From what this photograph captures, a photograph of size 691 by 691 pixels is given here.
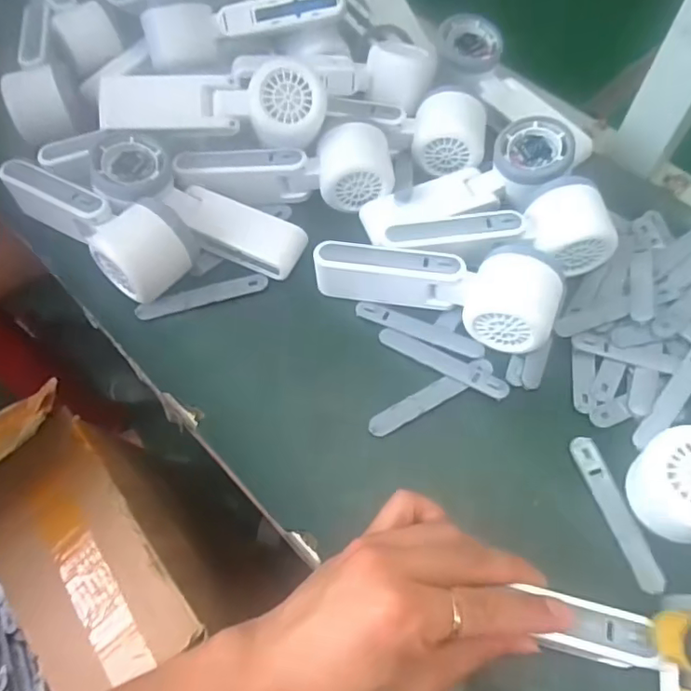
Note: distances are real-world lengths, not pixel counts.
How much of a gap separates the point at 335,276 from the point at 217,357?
10.0cm

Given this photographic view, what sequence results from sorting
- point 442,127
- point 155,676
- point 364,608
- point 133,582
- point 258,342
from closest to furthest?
point 364,608, point 155,676, point 258,342, point 442,127, point 133,582

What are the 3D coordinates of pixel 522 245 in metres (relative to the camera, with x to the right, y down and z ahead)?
(0.126, -0.071, 0.411)

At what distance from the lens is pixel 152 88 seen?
1.391 ft

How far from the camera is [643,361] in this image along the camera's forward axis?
15.43 inches

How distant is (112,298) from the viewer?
413mm

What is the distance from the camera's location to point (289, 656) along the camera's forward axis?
28.2cm

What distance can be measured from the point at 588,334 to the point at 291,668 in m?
0.28

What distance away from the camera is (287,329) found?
40.8cm

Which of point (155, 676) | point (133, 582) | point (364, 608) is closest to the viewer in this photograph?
point (364, 608)

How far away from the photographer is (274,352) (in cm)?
40.0

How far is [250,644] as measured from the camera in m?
0.30

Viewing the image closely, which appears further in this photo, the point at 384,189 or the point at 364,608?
the point at 384,189

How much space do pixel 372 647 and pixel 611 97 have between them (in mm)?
500

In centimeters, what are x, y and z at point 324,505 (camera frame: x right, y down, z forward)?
(-1.3, 9.8, 35.5)

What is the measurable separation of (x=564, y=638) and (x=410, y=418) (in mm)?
149

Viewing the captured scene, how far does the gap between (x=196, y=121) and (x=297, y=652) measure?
1.174 ft

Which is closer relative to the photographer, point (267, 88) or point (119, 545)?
point (267, 88)

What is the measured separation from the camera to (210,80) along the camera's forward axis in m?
0.42

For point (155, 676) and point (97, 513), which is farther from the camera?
point (97, 513)

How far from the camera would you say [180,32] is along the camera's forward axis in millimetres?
468

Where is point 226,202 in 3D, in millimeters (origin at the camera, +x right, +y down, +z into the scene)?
(-89, -108, 435)

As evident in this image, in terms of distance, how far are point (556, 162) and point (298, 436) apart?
10.69 inches
